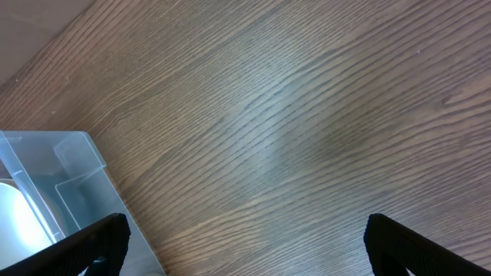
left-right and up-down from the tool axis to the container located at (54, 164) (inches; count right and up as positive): (-10.5, -4.2)
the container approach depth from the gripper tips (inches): 8.8
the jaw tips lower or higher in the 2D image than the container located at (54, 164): lower
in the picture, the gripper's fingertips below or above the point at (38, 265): above
